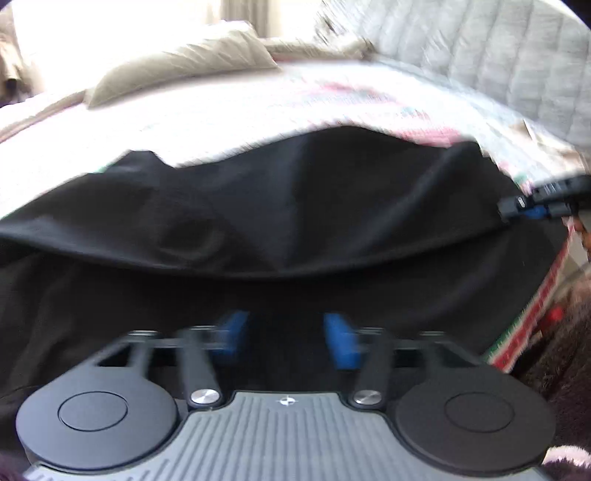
Q: Depth of the spot at (351,33) from the viewer?
A: 109.9 centimeters
Q: Estimate how far from the lens the spot at (373,41) is.
A: 101.7 centimeters
Q: Estimate the distance from the camera to the spot at (476,232).
A: 19.1 centimeters
Q: Guess how far the spot at (266,128) is from the lens.
A: 37.9 centimeters
Q: Find the depth of the spot at (148,72).
A: 61.7 centimeters
Q: Please give distance of the spot at (431,369) from the spot at (293,433).
A: 4.5 centimeters
Q: How far is the spot at (431,369) from where the picture was taken?
A: 6.8 centimeters
Q: what is distance between the spot at (476,232) and the spot at (373,41)
A: 133.7 centimeters
